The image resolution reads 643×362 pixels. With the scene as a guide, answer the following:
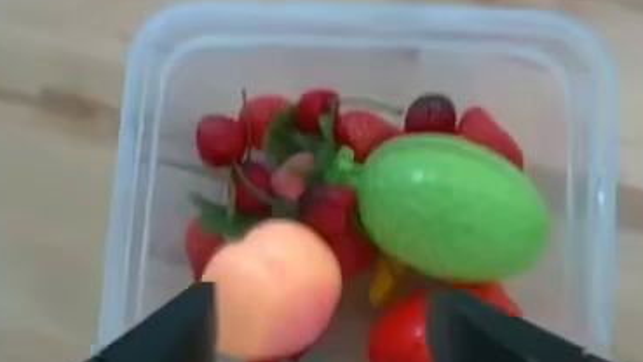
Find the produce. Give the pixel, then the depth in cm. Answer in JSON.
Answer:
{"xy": [450, 211], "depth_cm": 20.2}

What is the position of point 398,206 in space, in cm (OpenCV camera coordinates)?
(2.7, 0.9, 20.7)

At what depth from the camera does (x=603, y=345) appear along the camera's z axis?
0.819 ft

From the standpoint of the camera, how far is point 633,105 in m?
0.265

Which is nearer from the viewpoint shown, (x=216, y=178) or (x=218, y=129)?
(x=218, y=129)

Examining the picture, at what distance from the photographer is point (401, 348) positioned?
21.0 centimetres

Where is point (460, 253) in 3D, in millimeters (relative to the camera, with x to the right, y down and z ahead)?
(48, 25, 200)

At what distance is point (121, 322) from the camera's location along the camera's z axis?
0.260 m

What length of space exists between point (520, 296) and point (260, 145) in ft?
0.436

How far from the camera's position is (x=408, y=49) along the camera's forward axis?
0.273 metres

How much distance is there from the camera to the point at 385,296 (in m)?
0.231

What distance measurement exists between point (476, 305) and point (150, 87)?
8.72 inches

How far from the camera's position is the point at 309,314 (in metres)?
0.203

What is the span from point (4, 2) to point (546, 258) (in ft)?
0.963

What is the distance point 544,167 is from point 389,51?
88mm

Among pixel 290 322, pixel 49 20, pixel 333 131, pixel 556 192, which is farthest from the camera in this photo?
pixel 49 20

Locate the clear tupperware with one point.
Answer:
(359,47)

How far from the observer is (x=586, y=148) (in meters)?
0.263

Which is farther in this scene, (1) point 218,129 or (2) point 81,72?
(2) point 81,72

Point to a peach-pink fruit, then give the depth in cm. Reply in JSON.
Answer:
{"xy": [272, 289], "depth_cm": 20.0}
